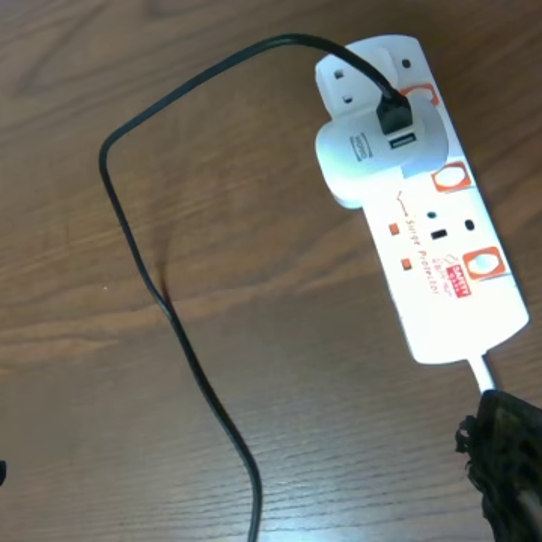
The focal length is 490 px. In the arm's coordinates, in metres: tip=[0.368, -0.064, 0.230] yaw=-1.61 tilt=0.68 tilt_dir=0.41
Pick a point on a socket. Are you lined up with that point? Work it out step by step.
Socket: pixel (437, 238)
Where the gripper would land if lowered vertically: (332, 384)
Gap right in the picture ≈ 0.066 m
Gap up in the picture ≈ 0.086 m
Picture right, in the arm's axes = (cos(yaw), sin(yaw)) = (cos(-1.61), sin(-1.61)) = (-0.039, -0.999)
Picture up, in the arm's axes = (-sin(yaw), cos(yaw)) = (0.999, -0.039)
Move = gap right × picture right + gap up × picture up = 0.066 × (-0.039, -0.999) + 0.086 × (0.999, -0.039) = (0.083, -0.069) m
New position = tip + move = (0.368, -0.064) + (0.083, -0.069) = (0.451, -0.133) m
Distance to move = √(0.083² + (-0.069)²) = 0.108 m
Lined up (within 0.02 m)? 0.108 ≥ 0.02, so no
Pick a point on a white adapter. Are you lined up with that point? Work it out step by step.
White adapter: pixel (366, 145)
Where the gripper would land if lowered vertically: (332, 384)
Gap right in the picture ≈ 0.030 m
Gap up in the picture ≈ 0.133 m
Picture right, in the arm's axes = (cos(yaw), sin(yaw)) = (cos(-1.61), sin(-1.61)) = (-0.039, -0.999)
Picture up, in the arm's axes = (-sin(yaw), cos(yaw)) = (0.999, -0.039)
Move = gap right × picture right + gap up × picture up = 0.030 × (-0.039, -0.999) + 0.133 × (0.999, -0.039) = (0.132, -0.035) m
New position = tip + move = (0.368, -0.064) + (0.132, -0.035) = (0.500, -0.099) m
Distance to move = √(0.132² + (-0.035)²) = 0.137 m
Lined up (within 0.02 m)? 0.137 ≥ 0.02, so no
